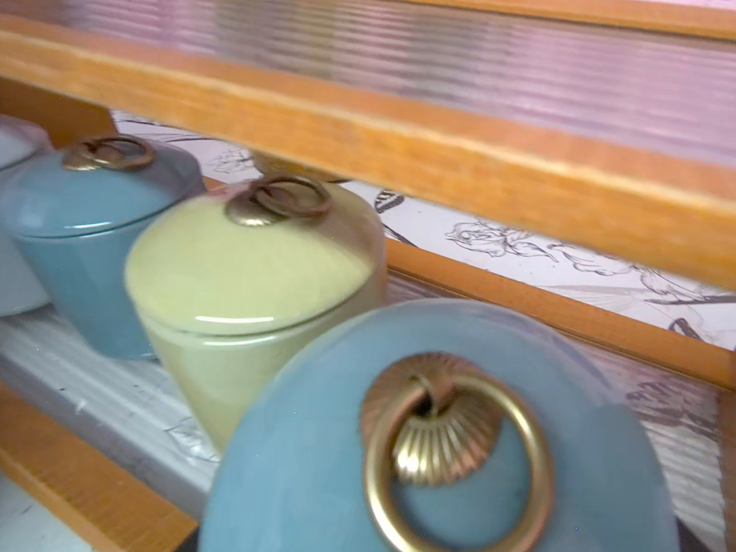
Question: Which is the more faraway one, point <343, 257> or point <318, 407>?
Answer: Point <343, 257>

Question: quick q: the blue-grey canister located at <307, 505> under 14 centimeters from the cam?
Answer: Yep

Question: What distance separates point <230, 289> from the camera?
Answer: 13 centimeters

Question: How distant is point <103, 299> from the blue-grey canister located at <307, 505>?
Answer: 17 centimeters

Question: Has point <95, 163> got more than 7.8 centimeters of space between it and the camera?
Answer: Yep

